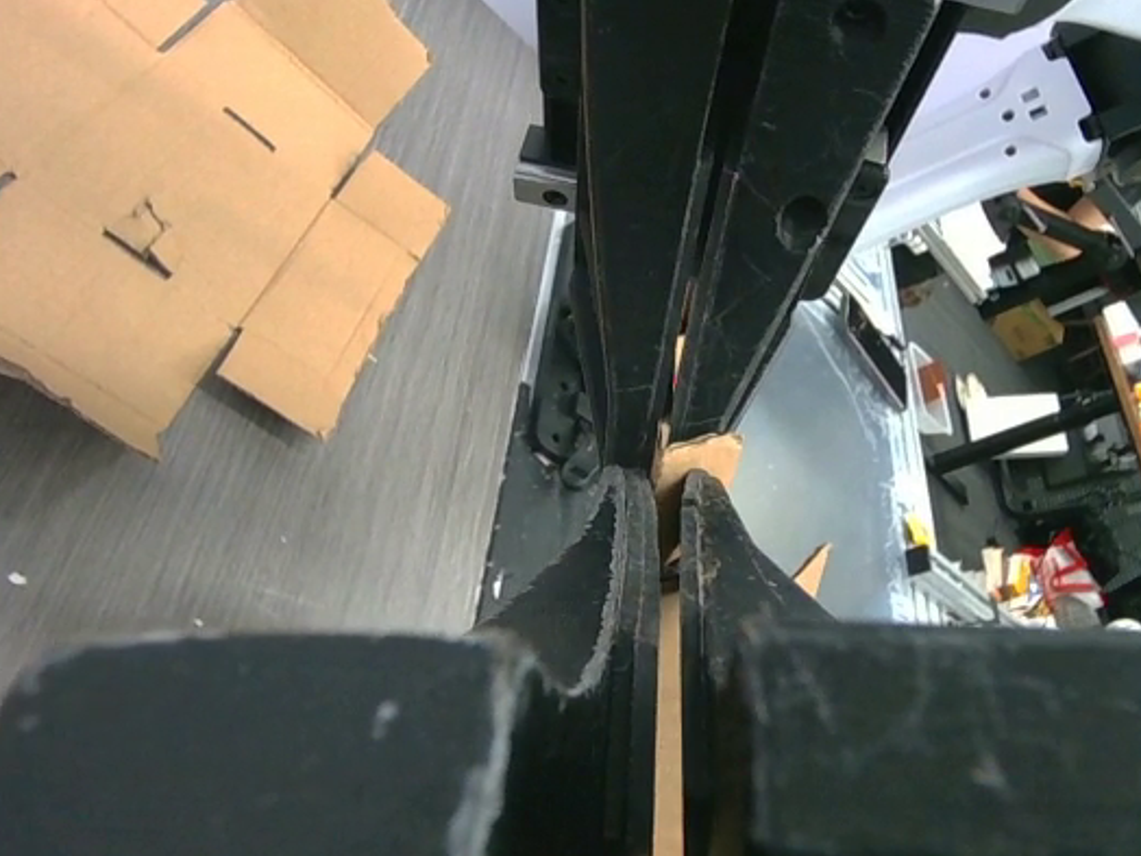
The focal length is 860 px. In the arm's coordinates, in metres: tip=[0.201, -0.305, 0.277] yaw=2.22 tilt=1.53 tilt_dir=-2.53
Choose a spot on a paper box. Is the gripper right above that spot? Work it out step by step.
Paper box: pixel (190, 210)
Going straight down, the gripper lands at: (91, 743)
Gap right in the image ≈ -0.044 m, after correcting for the viewing angle (in raw pixels, the point is right of the landing spot)
Gap up in the image ≈ 0.224 m
Image right, in the arm's axes = (cos(yaw), sin(yaw)) = (cos(2.22), sin(2.22)) = (-0.605, 0.797)
Image up, in the arm's axes = (-sin(yaw), cos(yaw)) = (-0.797, -0.605)
Move = gap right × image right + gap up × image up = -0.044 × (-0.605, 0.797) + 0.224 × (-0.797, -0.605) = (-0.152, -0.171) m
New position = tip + move = (0.201, -0.305) + (-0.152, -0.171) = (0.049, -0.476) m
Distance to move = √((-0.152)² + (-0.171)²) = 0.229 m
Lined up (within 0.02 m)? 0.229 ≥ 0.02, so no
